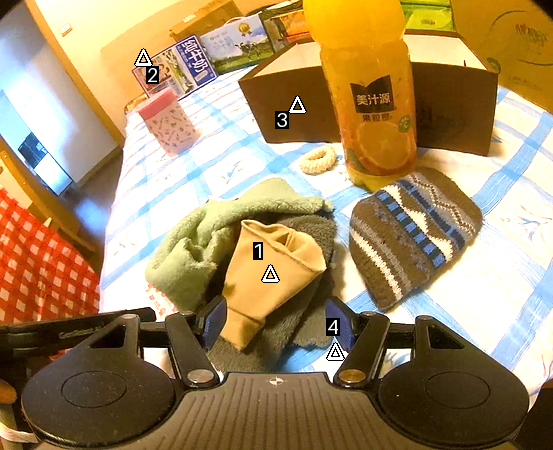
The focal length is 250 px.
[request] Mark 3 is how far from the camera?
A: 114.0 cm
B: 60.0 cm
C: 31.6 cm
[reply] C: 31.6 cm
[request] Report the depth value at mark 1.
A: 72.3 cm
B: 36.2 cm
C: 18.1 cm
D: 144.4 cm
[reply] C: 18.1 cm
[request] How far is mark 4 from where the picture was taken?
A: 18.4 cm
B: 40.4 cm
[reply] A: 18.4 cm
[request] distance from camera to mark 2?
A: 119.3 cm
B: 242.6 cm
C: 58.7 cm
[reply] A: 119.3 cm
